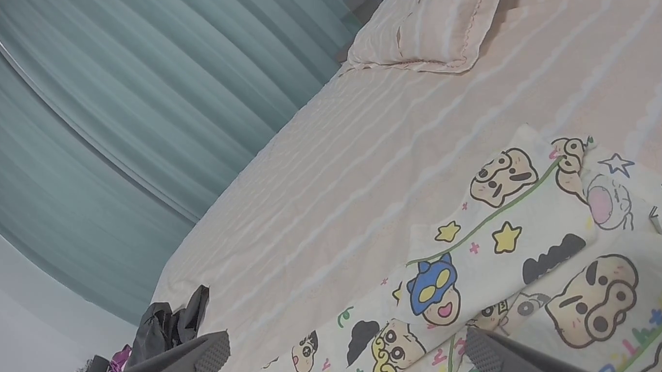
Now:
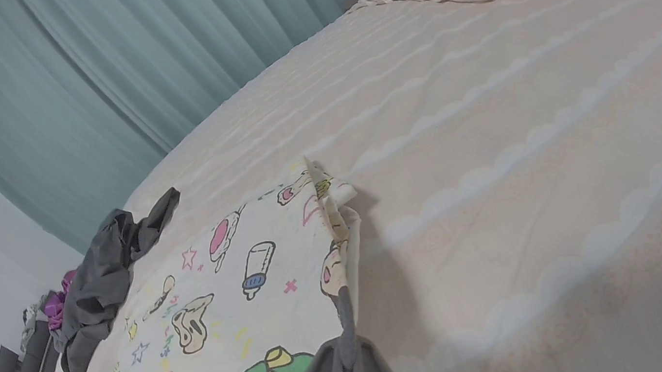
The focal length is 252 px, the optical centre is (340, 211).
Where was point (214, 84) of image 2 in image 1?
[227, 153]
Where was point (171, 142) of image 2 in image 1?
[194, 212]
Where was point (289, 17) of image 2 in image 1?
[287, 79]
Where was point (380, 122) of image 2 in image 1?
[363, 262]
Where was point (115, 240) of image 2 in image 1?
[157, 335]
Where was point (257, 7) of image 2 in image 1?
[254, 75]
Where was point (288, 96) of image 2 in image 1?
[290, 192]
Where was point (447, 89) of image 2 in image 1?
[420, 227]
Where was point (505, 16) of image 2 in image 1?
[481, 102]
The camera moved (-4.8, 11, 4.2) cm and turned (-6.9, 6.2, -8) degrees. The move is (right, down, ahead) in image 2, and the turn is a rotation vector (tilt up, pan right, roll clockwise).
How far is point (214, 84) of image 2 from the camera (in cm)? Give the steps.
Same point in image 1: (227, 153)
Lens distortion: too large to triangulate
Depth by eye ≈ 129.6 cm
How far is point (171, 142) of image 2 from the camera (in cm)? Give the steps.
Same point in image 1: (194, 212)
Lens distortion: too large to triangulate
Depth by eye ≈ 142.5 cm
